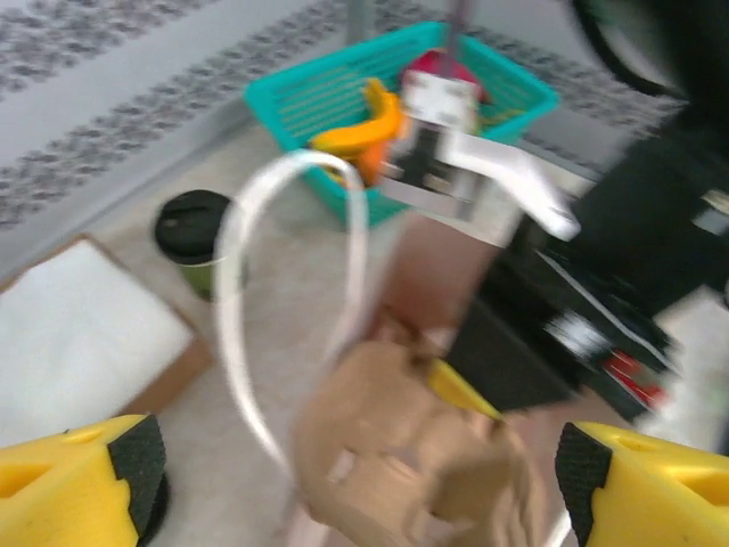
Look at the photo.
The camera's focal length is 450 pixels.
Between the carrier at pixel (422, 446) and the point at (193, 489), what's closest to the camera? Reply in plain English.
Between the point at (193, 489) and the carrier at pixel (422, 446), the nearer to the camera turns out to be the carrier at pixel (422, 446).
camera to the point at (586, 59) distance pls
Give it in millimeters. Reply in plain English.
The depth of the point at (586, 59) is 626 mm.
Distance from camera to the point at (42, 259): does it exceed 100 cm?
No.
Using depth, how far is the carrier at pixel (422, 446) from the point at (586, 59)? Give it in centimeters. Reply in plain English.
Going straight from the carrier at pixel (422, 446) to the point at (586, 59) covers 63.5 cm.
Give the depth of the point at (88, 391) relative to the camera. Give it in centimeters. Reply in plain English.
The camera sees the point at (88, 391) at a depth of 40.9 cm.
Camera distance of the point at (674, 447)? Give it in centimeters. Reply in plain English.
The point at (674, 447) sits 7.7 cm from the camera.
